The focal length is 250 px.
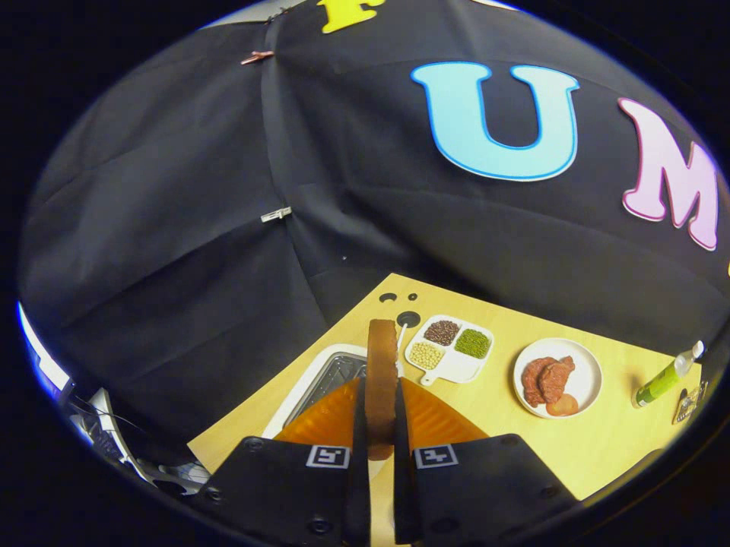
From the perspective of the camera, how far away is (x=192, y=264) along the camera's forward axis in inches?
24.54

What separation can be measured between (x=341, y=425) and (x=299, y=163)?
866 millimetres

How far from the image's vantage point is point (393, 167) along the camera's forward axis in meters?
0.57

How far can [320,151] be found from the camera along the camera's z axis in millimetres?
683

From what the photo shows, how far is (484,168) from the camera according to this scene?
42.5cm

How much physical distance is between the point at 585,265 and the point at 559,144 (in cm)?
29.7

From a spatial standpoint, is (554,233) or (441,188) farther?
(441,188)

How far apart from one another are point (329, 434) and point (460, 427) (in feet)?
0.17

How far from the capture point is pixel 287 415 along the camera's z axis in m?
0.24

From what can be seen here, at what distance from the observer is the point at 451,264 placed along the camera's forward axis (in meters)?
0.65

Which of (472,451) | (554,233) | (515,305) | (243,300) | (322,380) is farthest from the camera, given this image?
(243,300)

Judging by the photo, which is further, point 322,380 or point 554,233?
point 554,233

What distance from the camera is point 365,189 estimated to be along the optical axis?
678 mm

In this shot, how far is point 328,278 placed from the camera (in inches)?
38.52

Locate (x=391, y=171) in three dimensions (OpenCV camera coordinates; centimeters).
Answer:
(6.4, -29.7, 58.0)

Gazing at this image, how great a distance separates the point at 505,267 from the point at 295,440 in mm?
593

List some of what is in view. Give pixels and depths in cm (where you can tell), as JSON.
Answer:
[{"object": "wooden table", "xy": [605, 448]}, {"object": "orange ribbed board", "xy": [434, 422], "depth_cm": 8.4}, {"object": "white divided dish", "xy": [449, 349], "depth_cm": 45.4}, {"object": "white round plate", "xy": [557, 377], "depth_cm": 31.2}, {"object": "green bottle", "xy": [666, 376]}]

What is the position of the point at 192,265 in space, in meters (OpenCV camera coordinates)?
(-0.525, -0.034, 0.622)
